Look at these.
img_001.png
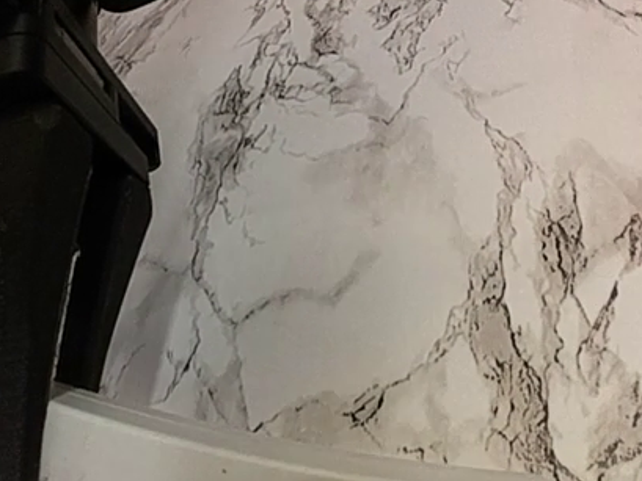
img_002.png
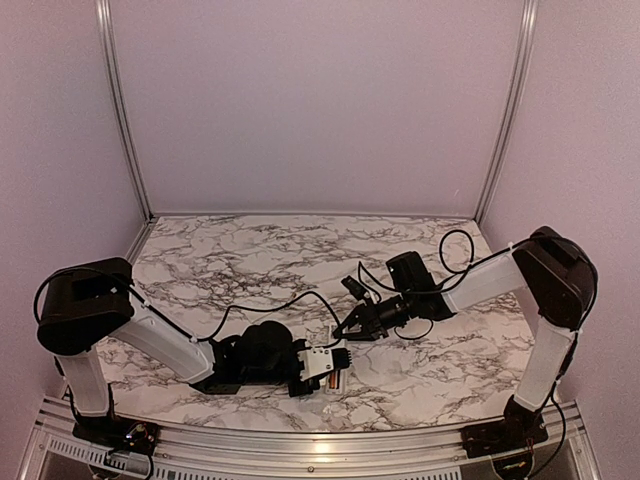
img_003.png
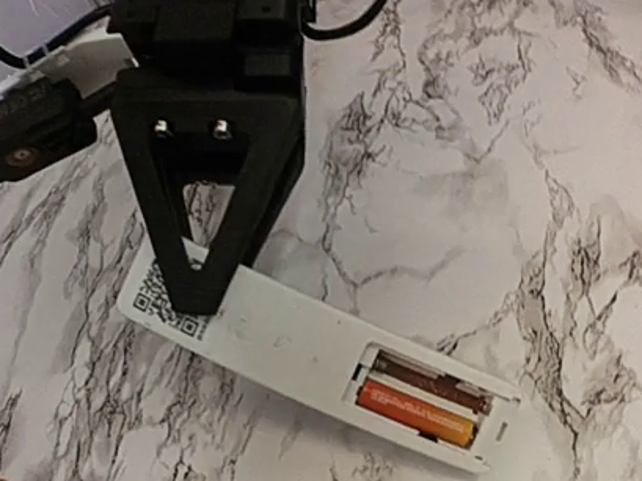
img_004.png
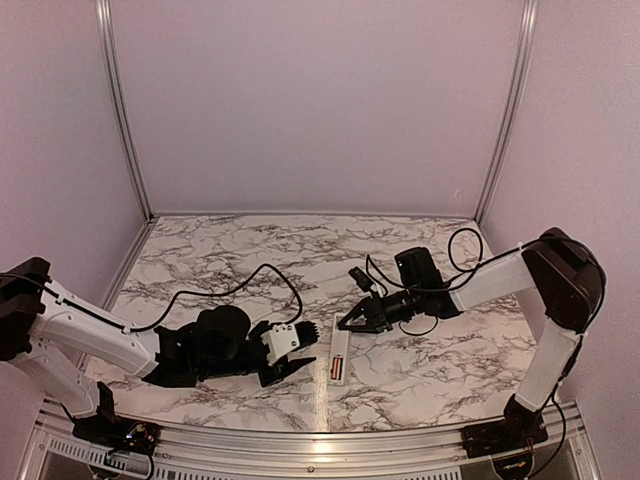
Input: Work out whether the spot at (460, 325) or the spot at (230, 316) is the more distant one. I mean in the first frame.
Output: the spot at (230, 316)
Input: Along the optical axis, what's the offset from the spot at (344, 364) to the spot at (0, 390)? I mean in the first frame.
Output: -2.8 in
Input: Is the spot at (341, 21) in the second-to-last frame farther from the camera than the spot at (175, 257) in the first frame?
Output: yes
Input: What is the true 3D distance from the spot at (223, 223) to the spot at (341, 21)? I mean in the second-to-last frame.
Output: 12.9 in
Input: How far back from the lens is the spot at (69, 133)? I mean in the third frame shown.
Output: 7.8 in
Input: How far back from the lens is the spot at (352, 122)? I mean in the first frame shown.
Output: 8.6 in
